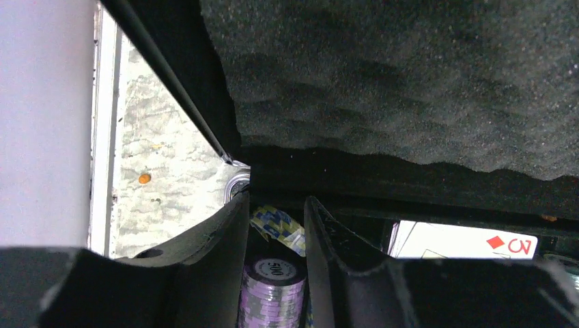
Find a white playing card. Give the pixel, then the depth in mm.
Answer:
(464,242), 184 mm

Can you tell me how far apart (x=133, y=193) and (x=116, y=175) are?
0.063 feet

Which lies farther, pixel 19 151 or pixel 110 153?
pixel 110 153

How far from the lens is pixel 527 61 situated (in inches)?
2.72

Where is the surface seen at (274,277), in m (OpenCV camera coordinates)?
(-0.008, 0.066, 0.175)

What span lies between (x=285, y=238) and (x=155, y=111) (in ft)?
0.40

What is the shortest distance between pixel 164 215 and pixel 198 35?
167mm

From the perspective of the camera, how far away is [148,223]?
210 mm

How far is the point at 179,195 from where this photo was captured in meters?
0.21

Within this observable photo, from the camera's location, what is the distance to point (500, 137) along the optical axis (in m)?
0.12

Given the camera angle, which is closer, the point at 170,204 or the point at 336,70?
the point at 336,70

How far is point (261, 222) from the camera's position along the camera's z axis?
0.542ft

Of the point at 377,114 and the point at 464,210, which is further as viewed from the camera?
the point at 464,210

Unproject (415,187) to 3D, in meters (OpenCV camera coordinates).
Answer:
(0.071, 0.012, 0.164)

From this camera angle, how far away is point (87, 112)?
0.21 m

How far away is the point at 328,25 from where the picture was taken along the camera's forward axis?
65mm

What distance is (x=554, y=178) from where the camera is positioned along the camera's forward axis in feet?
0.52

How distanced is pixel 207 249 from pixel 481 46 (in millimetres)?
83
